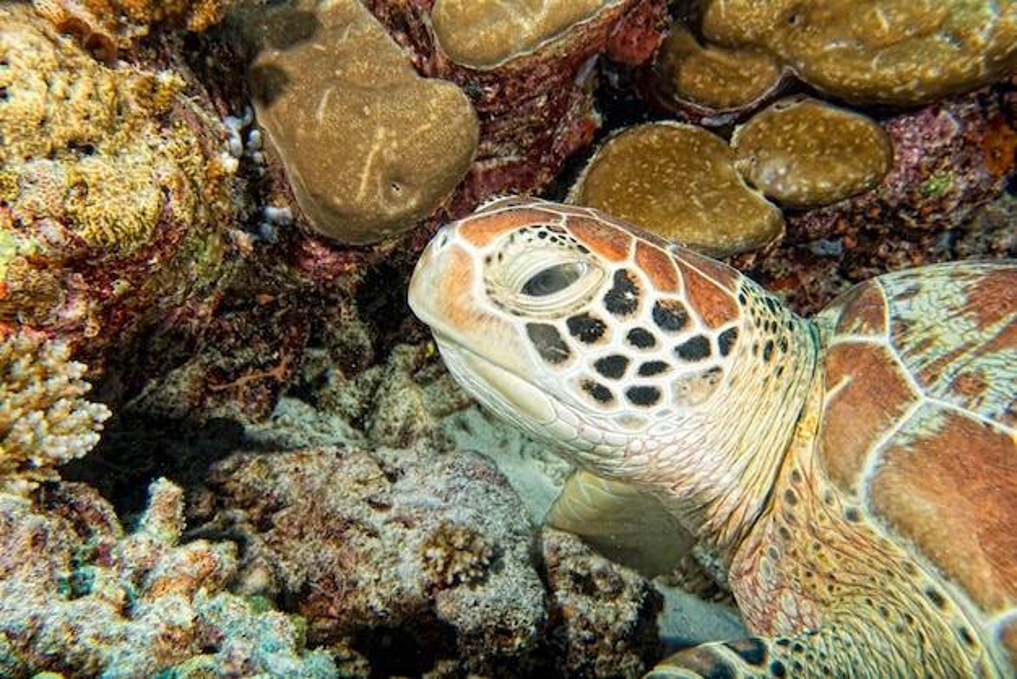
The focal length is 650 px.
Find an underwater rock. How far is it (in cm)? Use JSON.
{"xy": [390, 554], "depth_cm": 32.1}
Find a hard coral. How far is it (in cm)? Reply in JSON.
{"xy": [811, 153], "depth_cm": 42.6}
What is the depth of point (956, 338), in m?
0.31
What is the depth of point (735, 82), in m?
0.42
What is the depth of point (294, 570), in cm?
31.7
